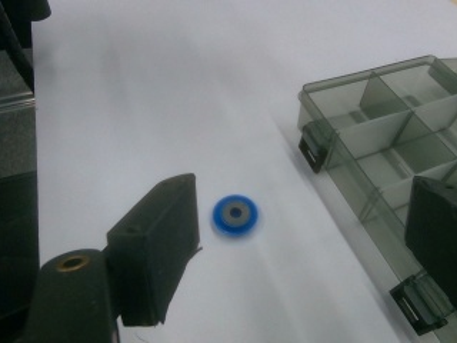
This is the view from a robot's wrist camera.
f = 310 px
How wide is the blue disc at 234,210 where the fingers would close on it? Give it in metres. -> 0.028 m
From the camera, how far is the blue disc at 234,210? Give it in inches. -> 7.9 in
